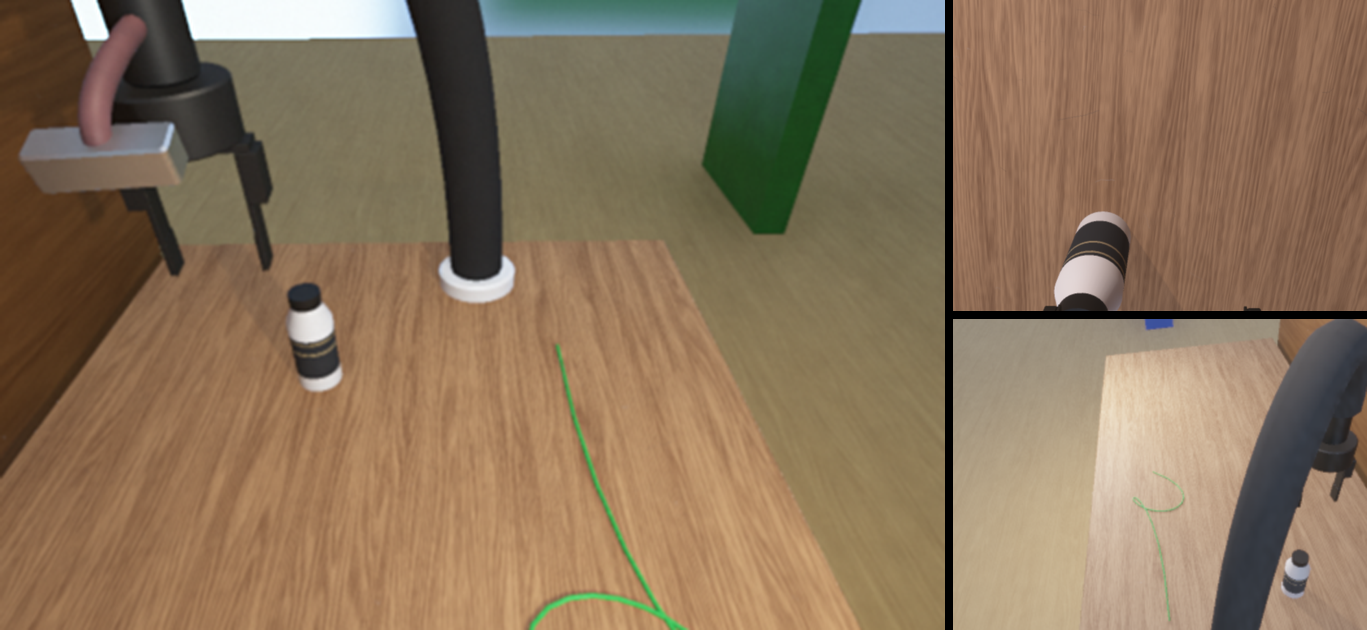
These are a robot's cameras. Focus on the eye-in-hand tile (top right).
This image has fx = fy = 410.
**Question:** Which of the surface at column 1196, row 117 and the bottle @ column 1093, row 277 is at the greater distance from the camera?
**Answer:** surface at column 1196, row 117

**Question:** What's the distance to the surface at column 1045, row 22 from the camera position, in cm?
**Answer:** 27.3

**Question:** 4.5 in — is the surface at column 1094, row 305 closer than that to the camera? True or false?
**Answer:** false

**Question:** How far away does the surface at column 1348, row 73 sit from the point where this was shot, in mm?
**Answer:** 283

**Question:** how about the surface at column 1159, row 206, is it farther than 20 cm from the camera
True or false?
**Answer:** true

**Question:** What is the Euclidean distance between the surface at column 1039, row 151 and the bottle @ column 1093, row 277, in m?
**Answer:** 0.107

